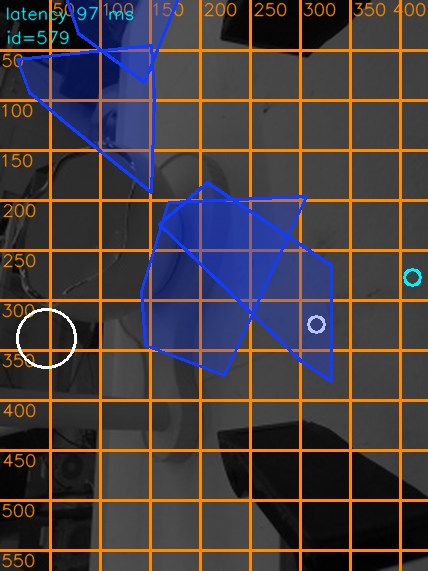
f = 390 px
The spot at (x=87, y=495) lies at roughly 60.5 inches from the camera.
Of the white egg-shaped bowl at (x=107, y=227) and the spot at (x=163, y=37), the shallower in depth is the white egg-shaped bowl at (x=107, y=227).
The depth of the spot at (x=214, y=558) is 8.6 inches.
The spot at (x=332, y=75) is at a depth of 9.0 inches.
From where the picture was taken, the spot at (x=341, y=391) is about 7.0 inches away.
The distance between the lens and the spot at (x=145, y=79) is 20.9 inches.
